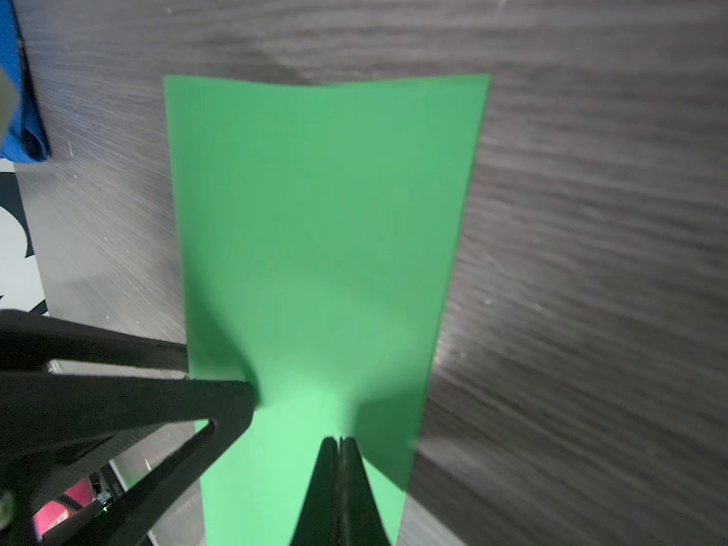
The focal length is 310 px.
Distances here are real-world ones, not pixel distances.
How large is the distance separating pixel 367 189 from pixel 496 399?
2.09 inches

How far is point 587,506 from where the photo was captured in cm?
6.5

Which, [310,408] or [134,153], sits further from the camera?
[134,153]

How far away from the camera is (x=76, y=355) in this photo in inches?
4.09

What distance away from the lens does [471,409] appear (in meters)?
0.075

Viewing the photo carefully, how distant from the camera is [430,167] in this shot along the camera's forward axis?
0.066 metres

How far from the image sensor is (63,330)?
0.335ft

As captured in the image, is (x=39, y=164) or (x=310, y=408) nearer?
(x=310, y=408)

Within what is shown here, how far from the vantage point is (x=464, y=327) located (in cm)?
7.1

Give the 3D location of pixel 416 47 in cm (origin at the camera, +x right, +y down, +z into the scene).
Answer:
(1.0, -4.2, 6.3)

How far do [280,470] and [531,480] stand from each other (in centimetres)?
8.9

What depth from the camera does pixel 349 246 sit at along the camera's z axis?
0.080m

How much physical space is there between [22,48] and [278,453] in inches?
13.06

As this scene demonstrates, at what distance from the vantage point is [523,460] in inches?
2.76

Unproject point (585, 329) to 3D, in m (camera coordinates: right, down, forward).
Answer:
(0.040, 0.010, 0.059)

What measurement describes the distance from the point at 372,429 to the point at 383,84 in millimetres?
85

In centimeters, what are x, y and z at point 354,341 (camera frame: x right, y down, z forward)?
(-0.3, 1.8, 8.8)

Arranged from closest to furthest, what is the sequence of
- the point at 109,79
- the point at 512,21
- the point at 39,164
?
the point at 512,21
the point at 109,79
the point at 39,164

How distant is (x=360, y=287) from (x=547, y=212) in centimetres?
4.4

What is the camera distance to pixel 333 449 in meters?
0.085

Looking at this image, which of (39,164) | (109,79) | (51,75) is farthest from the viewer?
(39,164)

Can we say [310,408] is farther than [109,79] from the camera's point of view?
No
